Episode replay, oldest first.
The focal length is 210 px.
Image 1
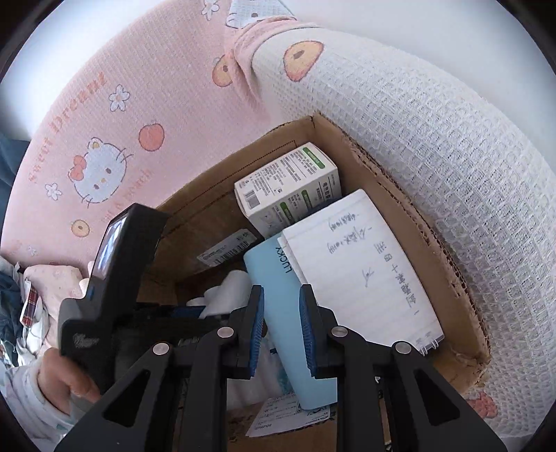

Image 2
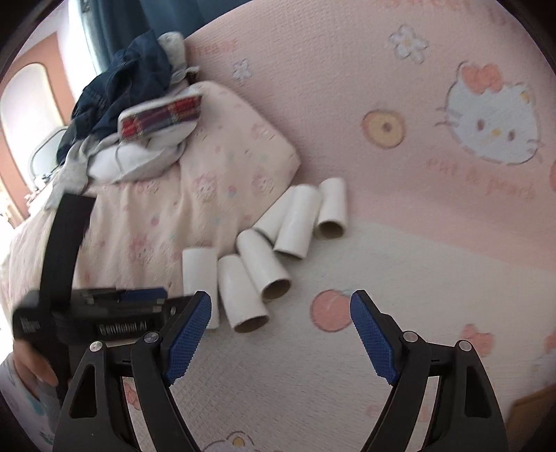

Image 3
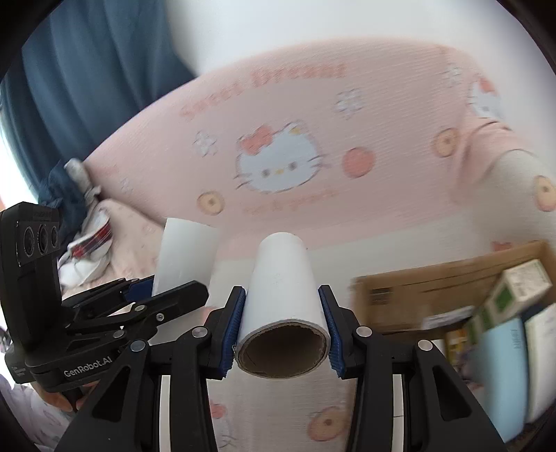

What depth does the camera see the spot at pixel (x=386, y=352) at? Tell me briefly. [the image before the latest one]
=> 64 millimetres.
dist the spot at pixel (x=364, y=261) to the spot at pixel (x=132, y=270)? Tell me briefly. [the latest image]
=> My estimate is 569 millimetres.
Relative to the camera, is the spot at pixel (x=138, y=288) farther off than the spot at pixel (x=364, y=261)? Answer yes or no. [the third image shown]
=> no
